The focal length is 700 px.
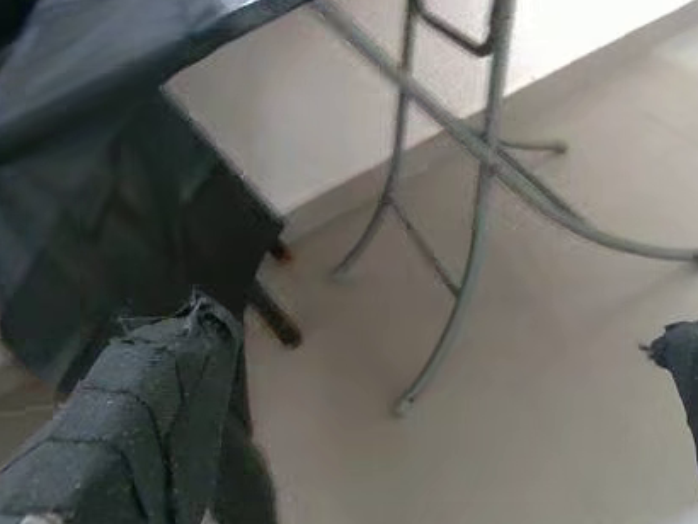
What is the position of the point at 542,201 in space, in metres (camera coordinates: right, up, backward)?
(0.266, 0.082, -0.930)

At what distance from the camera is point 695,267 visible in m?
1.054

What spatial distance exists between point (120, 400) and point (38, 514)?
15 mm

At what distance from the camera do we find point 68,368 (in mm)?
577

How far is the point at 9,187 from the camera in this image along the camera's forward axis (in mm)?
531

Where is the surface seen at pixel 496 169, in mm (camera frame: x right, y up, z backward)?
(193, 120, -888)

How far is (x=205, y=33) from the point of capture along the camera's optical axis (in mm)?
512

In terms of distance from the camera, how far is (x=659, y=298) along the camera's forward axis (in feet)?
3.412

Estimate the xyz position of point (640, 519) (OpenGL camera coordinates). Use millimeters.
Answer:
(358, -317, -815)

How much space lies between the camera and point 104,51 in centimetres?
54.5

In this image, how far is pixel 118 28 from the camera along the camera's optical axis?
0.583 meters

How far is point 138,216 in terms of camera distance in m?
0.861

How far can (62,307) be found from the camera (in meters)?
0.568
